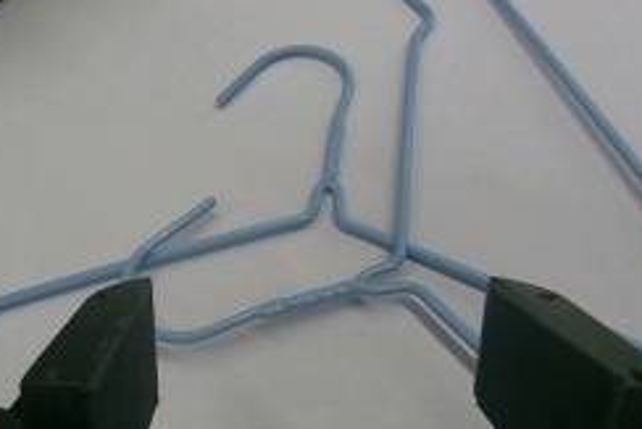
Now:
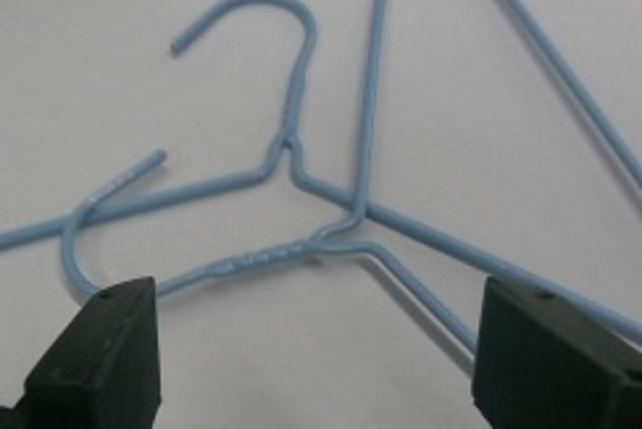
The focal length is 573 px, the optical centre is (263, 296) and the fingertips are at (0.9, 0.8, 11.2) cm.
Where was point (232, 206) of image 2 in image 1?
[278, 250]
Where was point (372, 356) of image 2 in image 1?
[416, 392]
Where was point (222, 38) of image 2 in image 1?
[265, 90]
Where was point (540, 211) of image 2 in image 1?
[576, 249]
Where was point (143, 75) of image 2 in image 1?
[191, 127]
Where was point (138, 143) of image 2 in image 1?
[189, 192]
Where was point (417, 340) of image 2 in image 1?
[459, 376]
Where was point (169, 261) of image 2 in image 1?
[221, 303]
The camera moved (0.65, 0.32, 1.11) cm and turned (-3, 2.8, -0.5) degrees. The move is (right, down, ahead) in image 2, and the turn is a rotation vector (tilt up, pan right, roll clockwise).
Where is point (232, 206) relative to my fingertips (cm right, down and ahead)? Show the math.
Same point in image 1: (278, 250)
Lens distortion: small
With the camera's turn undone = (278, 250) rotated by (3, -2.8, 0.5) degrees = (251, 220)
Disparity in x = 251 - 232 = 19 px
Pixels from centre = 251 - 263 = -12 px
Depth = (focal length * move right - pixels from centre * move ahead) / disparity = (573 * 0.65 - (-12) * 1.11) / 19 = (372.45 - (-13.32)) / 19 = 385.77 / 19 = 20.3 cm
Right of the camera = (x - centre x) * depth / focal length = (232 - 263) * 20.3 / 573 = -1.1 cm
Down from the camera = (y - centre y) * depth / focal length = (206 - 296) * 20.3 / 573 = -3.2 cm
From the fingertips = (right, down, depth) - fingertips = (-1.1, -3.2, 20.3) - (0.9, 0.8, 11.2) = (-2.0, -4.0, 9.1) cm
Between the fingers? no
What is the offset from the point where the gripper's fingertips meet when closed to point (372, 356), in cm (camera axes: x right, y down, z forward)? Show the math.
Same point in image 1: (416, 392)
Lens distortion: small
With the camera's turn undone = (416, 392) rotated by (3, -2.8, 0.5) degrees = (385, 362)
Disparity in x = 385 - 372 = 13 px
Pixels from centre = 385 - 263 = 122 px
Depth = (focal length * move right - pixels from centre * move ahead) / disparity = (573 * 0.65 - 122 * 1.11) / 13 = (372.45 - 135.42) / 13 = 237.03 / 13 = 18.2 cm
Right of the camera = (x - centre x) * depth / focal length = (372 - 263) * 18.2 / 573 = 3.5 cm
Down from the camera = (y - centre y) * depth / focal length = (356 - 296) * 18.2 / 573 = 1.9 cm
From the fingertips = (right, down, depth) - fingertips = (3.5, 1.9, 18.2) - (0.9, 0.8, 11.2) = (2.6, 1.1, 7.0) cm
Between the fingers? no
